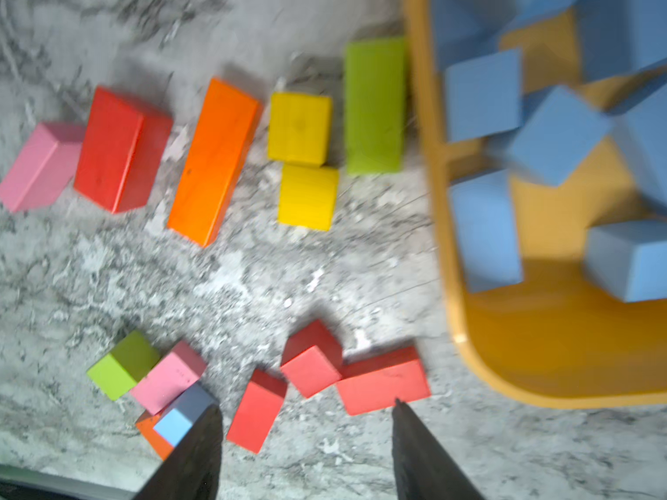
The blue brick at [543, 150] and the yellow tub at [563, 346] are 0.096 m apart.
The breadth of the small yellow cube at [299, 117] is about 0.031 m.
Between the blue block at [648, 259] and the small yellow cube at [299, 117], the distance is 0.181 m.
